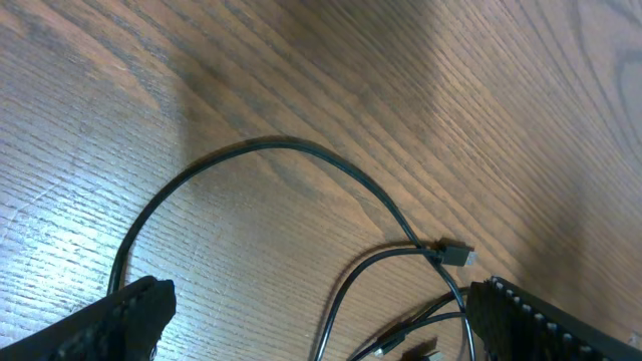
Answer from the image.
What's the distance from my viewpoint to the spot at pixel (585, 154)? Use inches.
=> 11.7in
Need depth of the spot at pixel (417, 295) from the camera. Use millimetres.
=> 254mm
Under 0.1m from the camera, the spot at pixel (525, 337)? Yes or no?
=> yes
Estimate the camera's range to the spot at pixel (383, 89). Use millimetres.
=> 211mm
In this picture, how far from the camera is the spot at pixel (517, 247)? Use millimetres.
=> 286mm
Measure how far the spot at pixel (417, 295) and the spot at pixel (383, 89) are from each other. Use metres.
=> 0.158m
